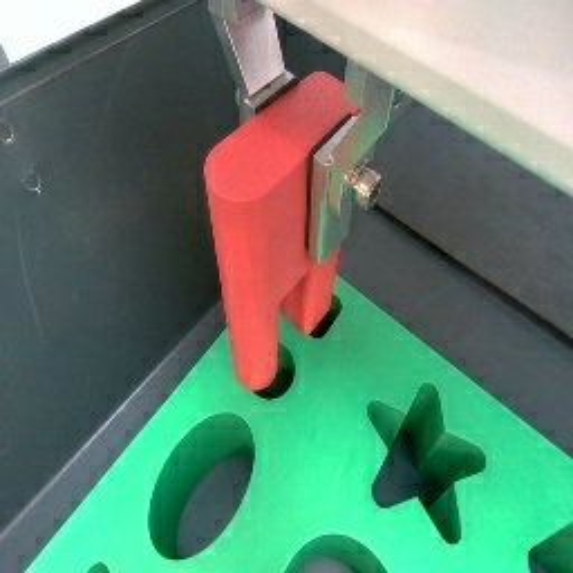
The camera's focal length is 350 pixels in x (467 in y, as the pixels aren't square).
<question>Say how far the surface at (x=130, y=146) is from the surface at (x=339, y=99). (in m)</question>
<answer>The estimated distance from the surface at (x=339, y=99) to the surface at (x=130, y=146) is 0.129m.</answer>
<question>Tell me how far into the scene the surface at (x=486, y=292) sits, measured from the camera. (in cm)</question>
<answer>The distance from the camera to the surface at (x=486, y=292) is 27.3cm.</answer>
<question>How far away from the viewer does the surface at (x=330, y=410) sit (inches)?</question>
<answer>The surface at (x=330, y=410) sits 7.0in from the camera.</answer>
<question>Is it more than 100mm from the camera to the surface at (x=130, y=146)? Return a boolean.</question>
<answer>True</answer>
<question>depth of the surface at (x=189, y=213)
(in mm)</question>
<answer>The range from the camera to the surface at (x=189, y=213) is 235mm.</answer>
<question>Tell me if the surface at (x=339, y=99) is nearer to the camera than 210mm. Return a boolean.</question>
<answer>True</answer>
